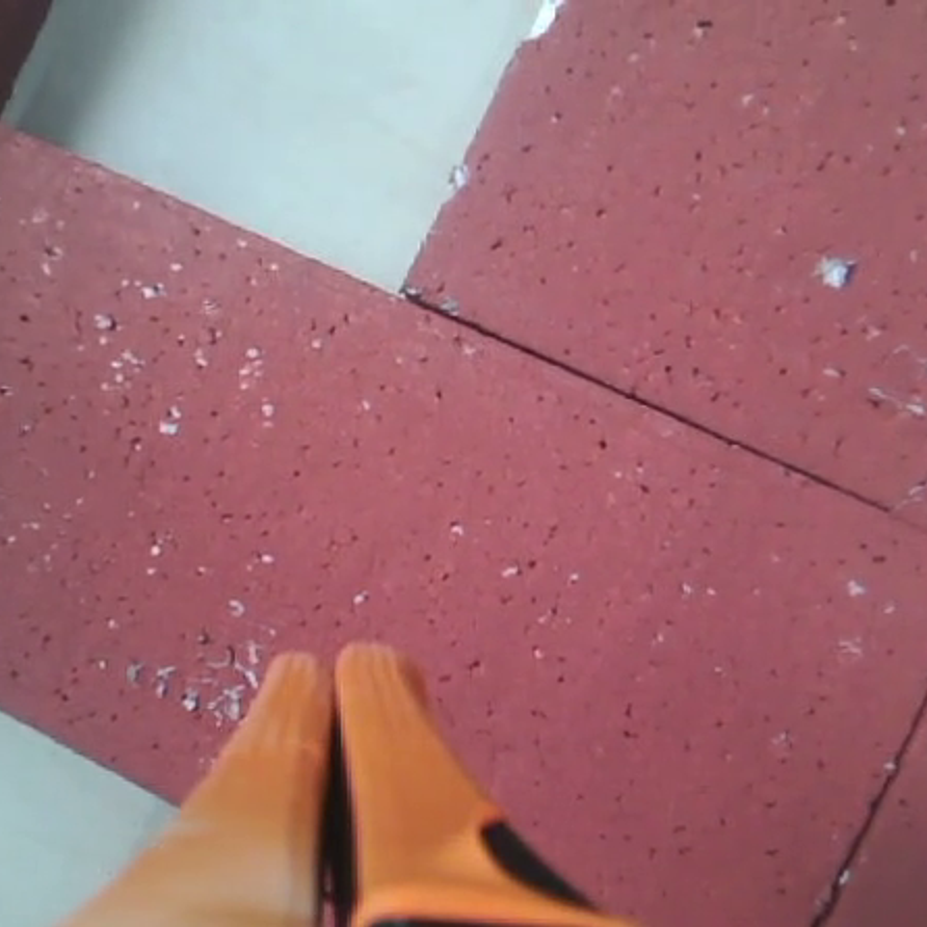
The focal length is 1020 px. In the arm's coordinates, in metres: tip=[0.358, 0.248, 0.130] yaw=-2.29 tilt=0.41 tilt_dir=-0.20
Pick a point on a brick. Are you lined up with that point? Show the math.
Brick: pixel (136, 452)
Going straight down, the gripper lands at: (427, 604)
Gap right in the image ~ -0.065 m
Gap up in the image ~ 0.031 m
Image right, in the arm's axes = (cos(yaw), sin(yaw)) = (cos(-2.29), sin(-2.29)) = (-0.659, -0.752)
Image up, in the arm's axes = (-sin(yaw), cos(yaw)) = (0.752, -0.659)
Move = gap right * image right + gap up * image up = -0.065 * (-0.659, -0.752) + 0.031 * (0.752, -0.659) = (0.066, 0.028) m
New position = tip + move = (0.358, 0.248) + (0.066, 0.028) = (0.424, 0.276) m
Length of the move = sqrt(0.066**2 + 0.028**2) = 0.072 m
Lined up (within 0.02 m)? 0.072 >= 0.02, so no
